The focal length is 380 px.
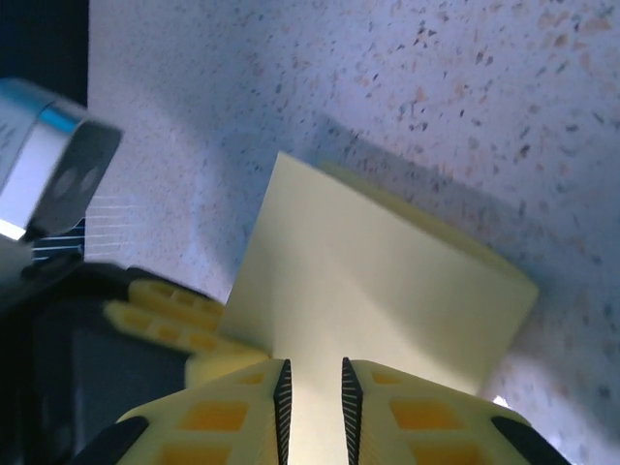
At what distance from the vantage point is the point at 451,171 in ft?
0.357

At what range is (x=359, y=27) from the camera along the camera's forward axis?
0.132 metres

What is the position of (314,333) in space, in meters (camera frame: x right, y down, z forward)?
(0.001, 0.037, 0.144)

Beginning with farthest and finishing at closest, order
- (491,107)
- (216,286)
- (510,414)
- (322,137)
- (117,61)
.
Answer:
1. (117,61)
2. (216,286)
3. (322,137)
4. (491,107)
5. (510,414)

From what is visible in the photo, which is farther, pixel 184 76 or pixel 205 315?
pixel 184 76

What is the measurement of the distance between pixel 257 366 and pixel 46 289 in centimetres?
9.0

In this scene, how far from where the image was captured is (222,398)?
2.75 inches

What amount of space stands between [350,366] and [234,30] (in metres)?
0.186

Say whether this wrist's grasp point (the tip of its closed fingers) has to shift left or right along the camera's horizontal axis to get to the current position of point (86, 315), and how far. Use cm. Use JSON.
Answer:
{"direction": "left", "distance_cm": 7.3}

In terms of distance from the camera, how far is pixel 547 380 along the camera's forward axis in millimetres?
92

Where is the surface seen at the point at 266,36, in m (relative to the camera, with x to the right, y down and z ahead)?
(-0.021, -0.094, 0.176)

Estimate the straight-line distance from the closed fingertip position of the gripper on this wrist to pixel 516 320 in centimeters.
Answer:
5.2

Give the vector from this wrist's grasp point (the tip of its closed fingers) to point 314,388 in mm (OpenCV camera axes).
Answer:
(0, 23, 51)

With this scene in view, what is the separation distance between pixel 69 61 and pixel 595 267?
0.651 metres

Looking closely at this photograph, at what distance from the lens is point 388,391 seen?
0.234 feet

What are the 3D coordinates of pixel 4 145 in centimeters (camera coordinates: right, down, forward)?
(-8.3, -2.5, 10.2)

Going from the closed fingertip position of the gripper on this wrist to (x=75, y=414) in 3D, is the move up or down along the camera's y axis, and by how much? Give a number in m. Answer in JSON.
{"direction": "down", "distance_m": 0.020}

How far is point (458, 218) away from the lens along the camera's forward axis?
10.8cm

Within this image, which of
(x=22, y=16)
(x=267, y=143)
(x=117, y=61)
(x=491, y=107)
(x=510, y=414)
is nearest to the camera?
(x=510, y=414)

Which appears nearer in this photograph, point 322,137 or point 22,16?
point 322,137

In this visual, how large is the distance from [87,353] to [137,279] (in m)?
0.049

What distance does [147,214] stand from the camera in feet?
1.101

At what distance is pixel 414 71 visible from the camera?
0.117 meters

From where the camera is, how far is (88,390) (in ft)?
0.378

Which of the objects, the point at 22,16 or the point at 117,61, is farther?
the point at 22,16

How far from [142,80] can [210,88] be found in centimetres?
14.0
